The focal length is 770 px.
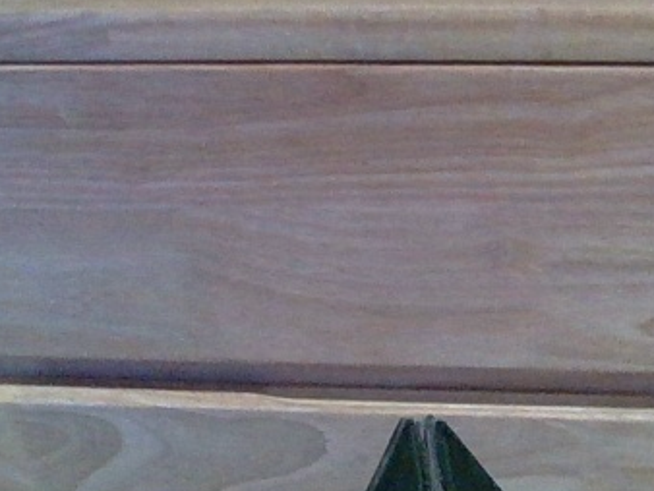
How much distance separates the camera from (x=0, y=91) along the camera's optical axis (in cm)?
29.8

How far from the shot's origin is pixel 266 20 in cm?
27.1

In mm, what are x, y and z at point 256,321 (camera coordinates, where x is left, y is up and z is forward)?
(32, -35, 347)

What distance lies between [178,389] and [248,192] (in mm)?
130

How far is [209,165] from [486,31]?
116 mm

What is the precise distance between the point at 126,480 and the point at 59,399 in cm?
6.1

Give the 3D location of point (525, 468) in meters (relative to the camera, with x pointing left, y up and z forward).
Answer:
(-0.100, -0.113, 0.381)

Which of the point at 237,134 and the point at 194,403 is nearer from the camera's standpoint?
the point at 237,134

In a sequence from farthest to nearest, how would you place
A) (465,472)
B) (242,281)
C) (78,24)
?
1. (242,281)
2. (78,24)
3. (465,472)

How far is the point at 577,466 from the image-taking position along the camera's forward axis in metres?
0.38

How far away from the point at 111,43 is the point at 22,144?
0.196ft

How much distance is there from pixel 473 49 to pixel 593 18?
4.1 cm

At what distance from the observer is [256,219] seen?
12.48 inches

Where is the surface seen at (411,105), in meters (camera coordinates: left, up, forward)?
(-0.031, 0.051, 0.285)

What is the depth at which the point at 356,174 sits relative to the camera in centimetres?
30.2

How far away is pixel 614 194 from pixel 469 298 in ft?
0.24

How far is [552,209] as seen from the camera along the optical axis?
11.88 inches

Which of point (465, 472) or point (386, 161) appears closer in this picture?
point (465, 472)

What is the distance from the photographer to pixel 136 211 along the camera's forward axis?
12.63 inches

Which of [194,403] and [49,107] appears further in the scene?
[194,403]

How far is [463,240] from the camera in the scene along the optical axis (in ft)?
1.03

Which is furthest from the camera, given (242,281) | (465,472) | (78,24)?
(242,281)

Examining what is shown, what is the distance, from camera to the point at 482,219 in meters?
0.31
